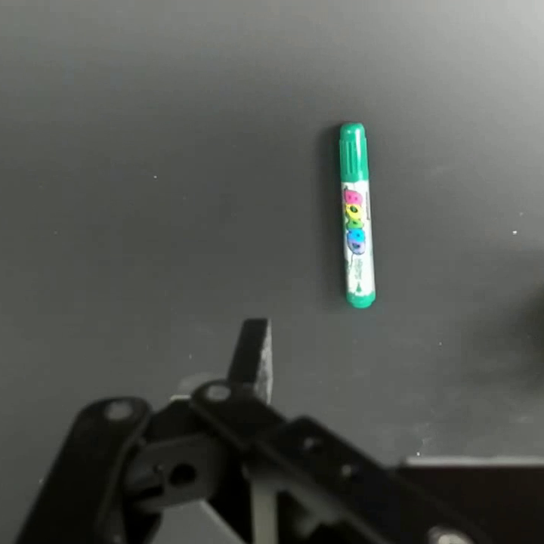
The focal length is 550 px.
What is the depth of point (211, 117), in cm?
33.3
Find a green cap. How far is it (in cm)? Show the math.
Pixel: (354, 163)
Endpoints: (351, 123), (355, 181)
Apparent size = √((355 - 351)² + (181 - 123)²) = 58 px
Real size ≈ 3.4 cm
Distance = focal length × real size / apparent size = 550 × 3.4 / 58 = 32.2 cm
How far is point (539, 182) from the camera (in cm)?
36.2
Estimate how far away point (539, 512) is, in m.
0.09
